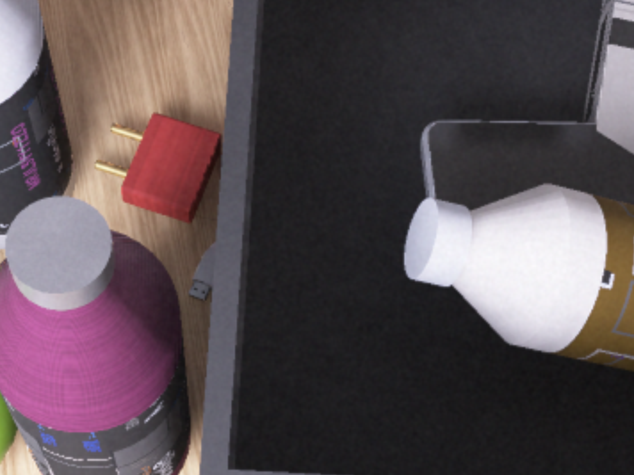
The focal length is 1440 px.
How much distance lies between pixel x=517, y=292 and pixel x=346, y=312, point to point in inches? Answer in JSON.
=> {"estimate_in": 4.7}
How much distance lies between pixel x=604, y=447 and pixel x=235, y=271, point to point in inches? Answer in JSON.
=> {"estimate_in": 8.9}
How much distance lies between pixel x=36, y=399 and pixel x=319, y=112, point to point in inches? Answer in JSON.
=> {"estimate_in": 9.7}
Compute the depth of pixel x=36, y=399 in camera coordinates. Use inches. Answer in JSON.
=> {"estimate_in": 17.5}
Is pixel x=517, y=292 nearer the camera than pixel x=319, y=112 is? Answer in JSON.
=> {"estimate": true}
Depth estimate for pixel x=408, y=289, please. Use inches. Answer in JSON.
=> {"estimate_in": 24.2}
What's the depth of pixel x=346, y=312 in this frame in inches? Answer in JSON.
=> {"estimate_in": 24.0}
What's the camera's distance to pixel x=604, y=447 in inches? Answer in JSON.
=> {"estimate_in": 23.3}
